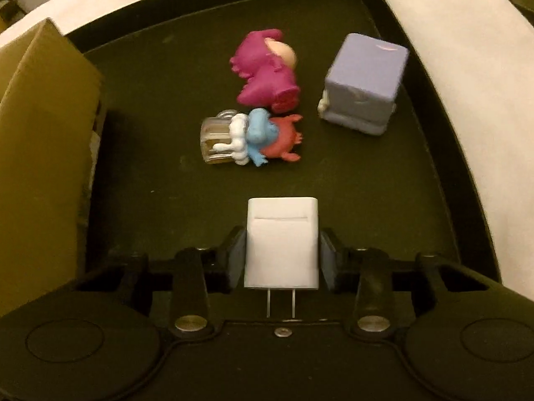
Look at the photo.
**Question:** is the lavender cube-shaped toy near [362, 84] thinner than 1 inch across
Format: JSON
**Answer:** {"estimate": false}

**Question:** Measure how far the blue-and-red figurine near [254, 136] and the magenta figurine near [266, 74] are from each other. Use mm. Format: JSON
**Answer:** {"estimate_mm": 39}

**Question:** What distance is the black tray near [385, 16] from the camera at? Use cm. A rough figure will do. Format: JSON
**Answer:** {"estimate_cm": 20}

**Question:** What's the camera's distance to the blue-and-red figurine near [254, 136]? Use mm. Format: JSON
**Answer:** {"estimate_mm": 164}

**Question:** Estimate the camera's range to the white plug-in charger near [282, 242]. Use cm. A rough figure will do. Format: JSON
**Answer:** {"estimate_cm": 12}

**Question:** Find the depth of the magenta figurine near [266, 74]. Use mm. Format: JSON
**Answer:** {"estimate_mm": 175}

